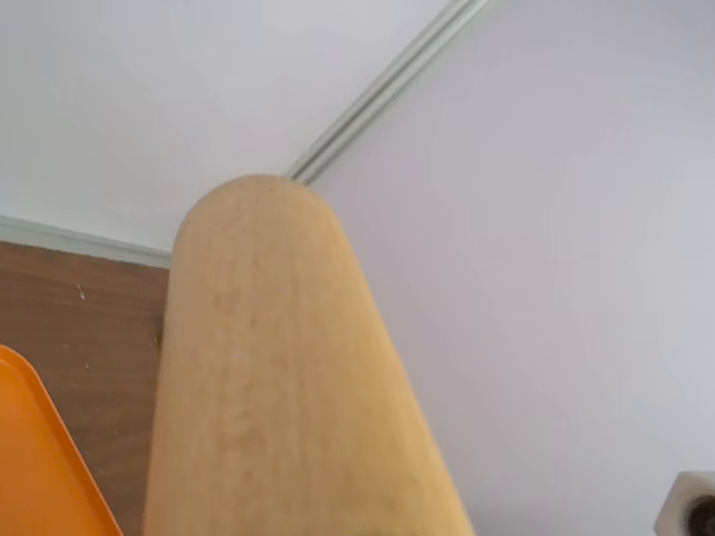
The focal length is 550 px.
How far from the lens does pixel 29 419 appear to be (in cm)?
41.6

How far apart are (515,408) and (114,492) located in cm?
51.3

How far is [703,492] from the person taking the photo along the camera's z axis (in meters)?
0.209

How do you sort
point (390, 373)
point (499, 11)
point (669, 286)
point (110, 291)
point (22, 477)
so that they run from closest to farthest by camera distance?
1. point (390, 373)
2. point (22, 477)
3. point (110, 291)
4. point (669, 286)
5. point (499, 11)

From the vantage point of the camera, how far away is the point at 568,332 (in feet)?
2.410

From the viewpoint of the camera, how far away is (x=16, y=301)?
1.631 feet

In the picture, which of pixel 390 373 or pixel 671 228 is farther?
pixel 671 228

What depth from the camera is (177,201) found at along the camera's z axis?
29.73 inches

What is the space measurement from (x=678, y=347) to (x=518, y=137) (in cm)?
30.8

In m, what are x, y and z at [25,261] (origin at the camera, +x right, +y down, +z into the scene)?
(-0.346, -0.006, 0.544)

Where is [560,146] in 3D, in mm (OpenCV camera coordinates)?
(249, -135, 762)

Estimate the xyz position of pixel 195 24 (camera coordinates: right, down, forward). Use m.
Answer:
(-0.158, -0.214, 0.549)

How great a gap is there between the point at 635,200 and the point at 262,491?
753 millimetres

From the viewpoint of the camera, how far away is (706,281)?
2.287ft

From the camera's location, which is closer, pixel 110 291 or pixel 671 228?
pixel 110 291

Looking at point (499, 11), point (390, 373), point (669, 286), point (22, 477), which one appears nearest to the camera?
point (390, 373)

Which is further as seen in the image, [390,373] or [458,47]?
[458,47]

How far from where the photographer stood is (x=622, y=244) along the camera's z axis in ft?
2.393

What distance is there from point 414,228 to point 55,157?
467 millimetres

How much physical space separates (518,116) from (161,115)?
0.452 m

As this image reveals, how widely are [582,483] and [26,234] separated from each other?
0.717m

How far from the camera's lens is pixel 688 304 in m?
0.700

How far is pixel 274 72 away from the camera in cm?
68.4
